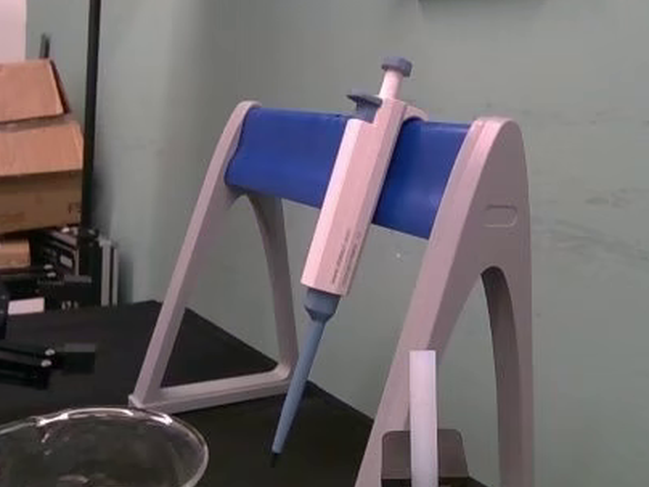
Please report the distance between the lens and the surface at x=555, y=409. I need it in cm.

approx. 74.2 cm

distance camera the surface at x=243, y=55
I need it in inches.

approx. 49.6 in

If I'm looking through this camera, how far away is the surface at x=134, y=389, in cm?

approx. 61.0 cm

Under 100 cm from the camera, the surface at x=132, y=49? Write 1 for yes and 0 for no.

0

